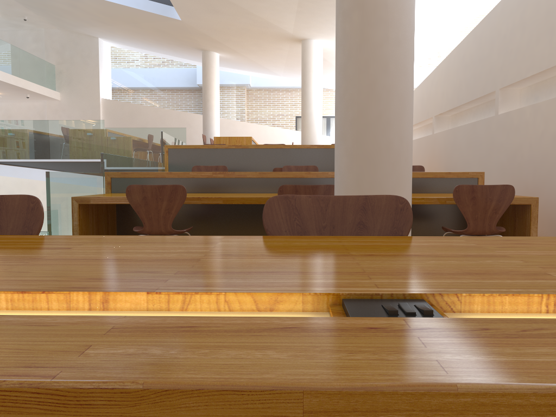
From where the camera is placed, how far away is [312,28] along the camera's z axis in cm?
873

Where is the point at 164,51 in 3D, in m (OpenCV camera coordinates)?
(-3.17, -4.38, 13.47)

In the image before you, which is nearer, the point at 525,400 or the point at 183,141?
the point at 525,400

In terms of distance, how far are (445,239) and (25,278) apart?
764 mm

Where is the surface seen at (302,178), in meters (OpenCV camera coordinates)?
(0.21, -0.25, 4.05)

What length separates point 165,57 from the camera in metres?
14.0

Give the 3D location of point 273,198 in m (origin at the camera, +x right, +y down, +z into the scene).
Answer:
(-0.01, -0.03, 1.26)

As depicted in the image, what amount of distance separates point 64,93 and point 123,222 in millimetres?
11315

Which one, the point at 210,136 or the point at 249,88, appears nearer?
the point at 210,136

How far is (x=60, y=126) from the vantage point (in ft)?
31.0

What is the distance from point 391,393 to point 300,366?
6 cm

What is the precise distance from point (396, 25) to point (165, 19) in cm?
809

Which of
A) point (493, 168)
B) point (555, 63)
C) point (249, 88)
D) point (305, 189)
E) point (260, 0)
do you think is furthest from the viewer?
point (249, 88)

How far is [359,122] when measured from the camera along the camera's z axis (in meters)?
2.51

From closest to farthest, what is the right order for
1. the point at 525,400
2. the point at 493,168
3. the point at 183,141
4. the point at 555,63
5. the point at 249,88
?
the point at 525,400, the point at 555,63, the point at 493,168, the point at 183,141, the point at 249,88

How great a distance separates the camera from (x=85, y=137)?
31.0 ft

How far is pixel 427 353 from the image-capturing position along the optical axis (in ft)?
1.15

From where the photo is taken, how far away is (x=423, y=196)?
341cm

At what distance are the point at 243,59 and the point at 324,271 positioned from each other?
12.1 meters

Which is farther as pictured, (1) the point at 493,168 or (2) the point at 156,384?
(1) the point at 493,168

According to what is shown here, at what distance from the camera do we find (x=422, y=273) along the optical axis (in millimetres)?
638

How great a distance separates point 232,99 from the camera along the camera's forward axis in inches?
551

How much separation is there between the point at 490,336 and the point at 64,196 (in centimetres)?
327
